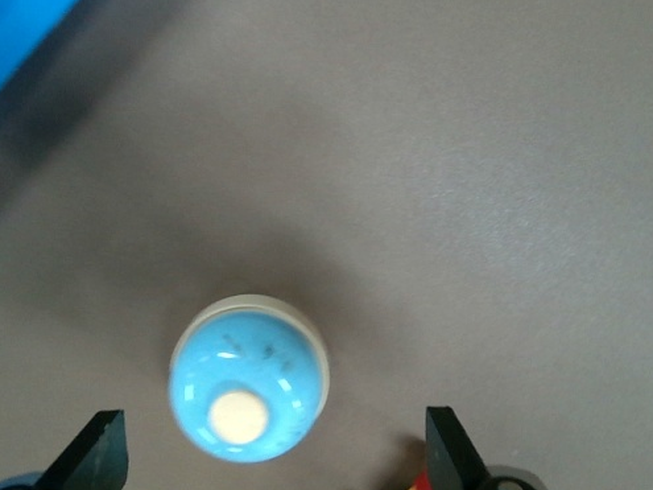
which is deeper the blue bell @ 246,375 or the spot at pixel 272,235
spot at pixel 272,235
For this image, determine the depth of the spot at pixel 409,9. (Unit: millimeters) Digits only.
194
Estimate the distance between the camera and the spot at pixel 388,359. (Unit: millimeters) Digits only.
220
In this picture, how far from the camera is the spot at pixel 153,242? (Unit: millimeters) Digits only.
209
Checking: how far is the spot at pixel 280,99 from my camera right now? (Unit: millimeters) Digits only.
199
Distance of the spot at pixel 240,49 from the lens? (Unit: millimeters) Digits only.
195
